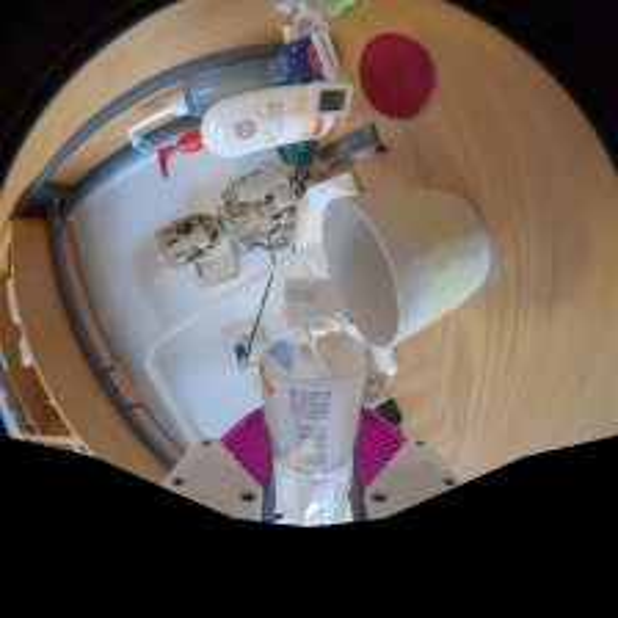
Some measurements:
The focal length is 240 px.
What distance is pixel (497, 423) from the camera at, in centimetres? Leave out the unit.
14.3
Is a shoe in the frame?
no
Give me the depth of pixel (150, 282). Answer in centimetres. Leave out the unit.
40.2
